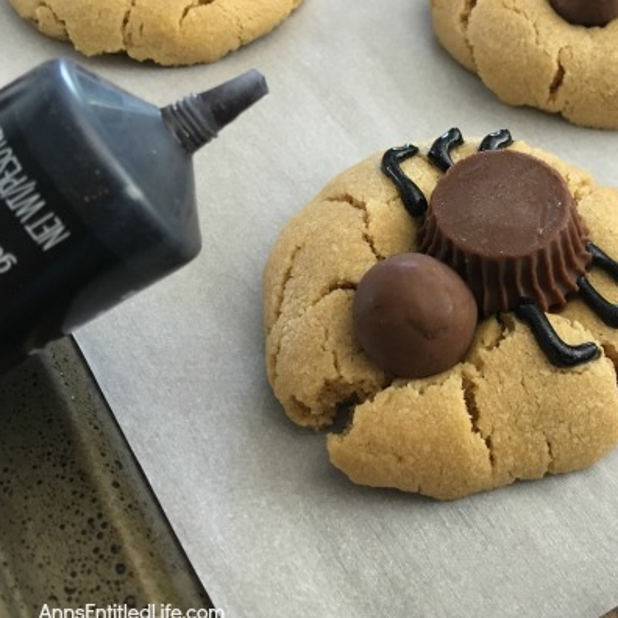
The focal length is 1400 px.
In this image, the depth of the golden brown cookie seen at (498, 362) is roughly 0.23 m.
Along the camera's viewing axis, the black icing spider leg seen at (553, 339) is 0.23 m out.
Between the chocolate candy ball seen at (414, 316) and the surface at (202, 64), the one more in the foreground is the chocolate candy ball seen at (414, 316).
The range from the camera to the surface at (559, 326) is 0.23 m.
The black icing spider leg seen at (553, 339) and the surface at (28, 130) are 0.09 m apart.
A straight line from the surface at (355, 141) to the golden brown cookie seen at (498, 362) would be 0.08 m long.
